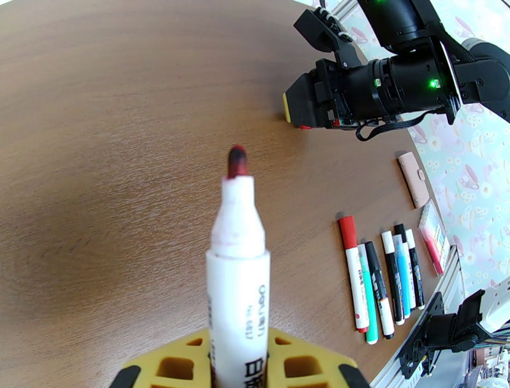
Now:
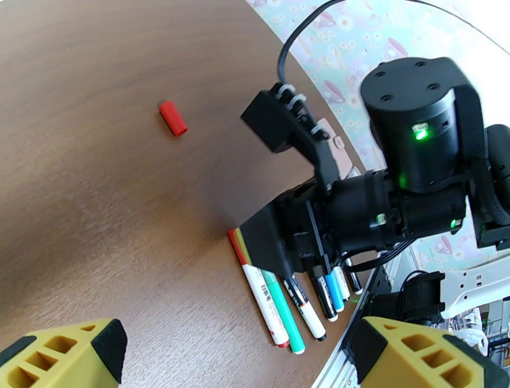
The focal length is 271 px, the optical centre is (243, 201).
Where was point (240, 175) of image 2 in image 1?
[350, 178]
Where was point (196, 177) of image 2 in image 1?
[320, 168]
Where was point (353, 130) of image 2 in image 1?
[431, 170]
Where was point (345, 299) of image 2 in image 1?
[411, 309]
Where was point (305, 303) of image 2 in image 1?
[384, 299]
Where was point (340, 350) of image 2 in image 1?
[397, 358]
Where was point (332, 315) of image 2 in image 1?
[400, 319]
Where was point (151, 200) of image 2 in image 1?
[286, 175]
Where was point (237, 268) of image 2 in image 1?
[341, 251]
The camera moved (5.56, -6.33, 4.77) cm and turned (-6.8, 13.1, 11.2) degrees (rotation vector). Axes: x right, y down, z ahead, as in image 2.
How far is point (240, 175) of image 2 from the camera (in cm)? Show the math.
Same point in image 1: (350, 178)
Lens distortion: too large to triangulate
Depth by eye ≈ 31.2 cm
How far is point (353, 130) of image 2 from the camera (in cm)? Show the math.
Same point in image 1: (431, 170)
Lens distortion: too large to triangulate
Depth by eye ≈ 58.6 cm
